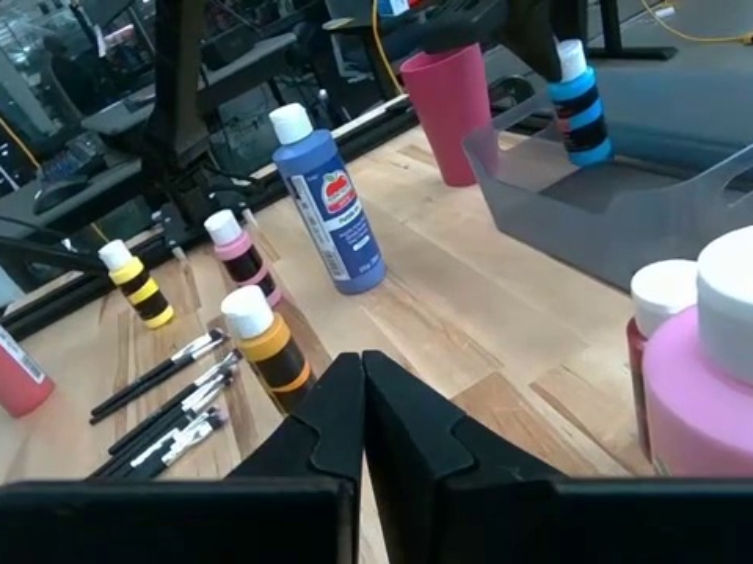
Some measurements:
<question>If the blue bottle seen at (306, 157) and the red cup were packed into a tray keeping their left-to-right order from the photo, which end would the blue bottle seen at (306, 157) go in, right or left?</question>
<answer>Left.</answer>
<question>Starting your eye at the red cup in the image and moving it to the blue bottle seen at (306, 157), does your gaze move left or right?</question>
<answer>Left.</answer>
